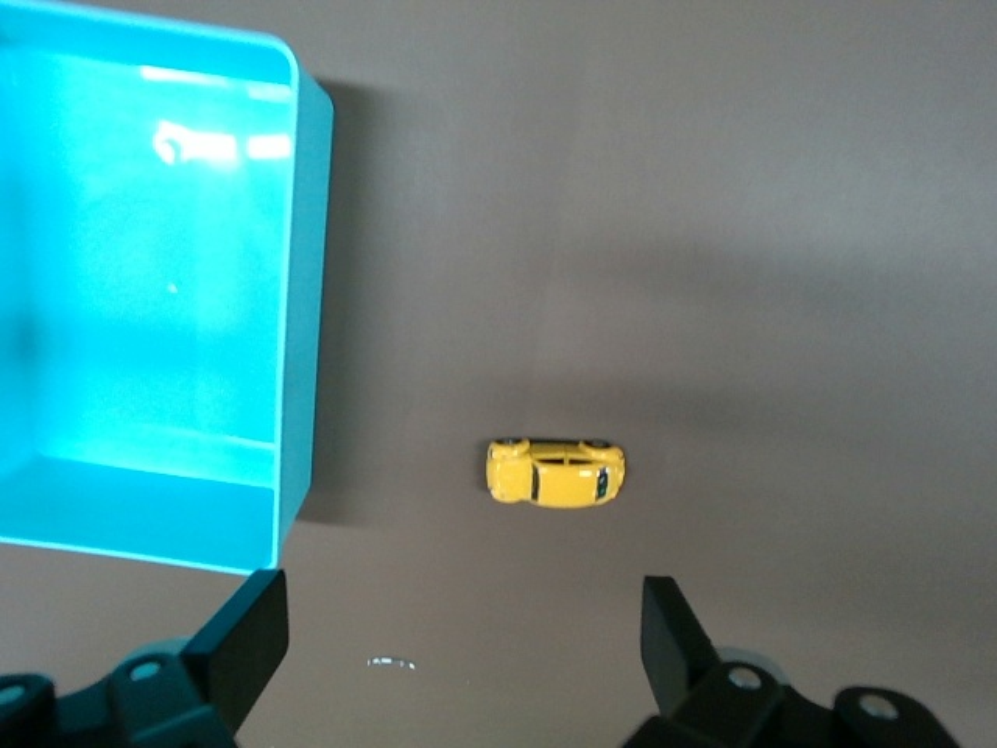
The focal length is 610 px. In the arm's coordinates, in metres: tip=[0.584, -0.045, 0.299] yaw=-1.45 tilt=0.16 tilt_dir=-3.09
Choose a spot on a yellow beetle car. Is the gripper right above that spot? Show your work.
Yellow beetle car: pixel (552, 474)
Where the gripper would land: (493, 365)
Offset right in the image ≈ 0.042 m
Offset up in the image ≈ -0.075 m
Image right, in the arm's axes = (cos(yaw), sin(yaw)) = (cos(-1.45), sin(-1.45)) = (0.121, -0.993)
Image up, in the arm's axes = (-sin(yaw), cos(yaw)) = (0.993, 0.121)
Move = offset right × image right + offset up × image up = 0.042 × (0.121, -0.993) + (-0.075) × (0.993, 0.121) = (-0.069, -0.051) m
Target = tip + move = (0.584, -0.045) + (-0.069, -0.051) = (0.515, -0.096) m
Distance to move = √((-0.069)² + (-0.051)²) = 0.086 m
Lined up (within 0.02 m)? 0.086 ≥ 0.02, so no
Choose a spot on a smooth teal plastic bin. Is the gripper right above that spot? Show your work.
Smooth teal plastic bin: pixel (164, 144)
Where the gripper would land: (493, 365)
Offset right in the image ≈ -0.223 m
Offset up in the image ≈ 0.163 m
Image right, in the arm's axes = (cos(yaw), sin(yaw)) = (cos(-1.45), sin(-1.45)) = (0.121, -0.993)
Image up, in the arm's axes = (-sin(yaw), cos(yaw)) = (0.993, 0.121)
Move = offset right × image right + offset up × image up = -0.223 × (0.121, -0.993) + 0.163 × (0.993, 0.121) = (0.135, 0.241) m
Target = tip + move = (0.584, -0.045) + (0.135, 0.241) = (0.719, 0.196) m
Distance to move = √(0.135² + 0.241²) = 0.276 m
Lined up (within 0.02 m)? 0.276 ≥ 0.02, so no
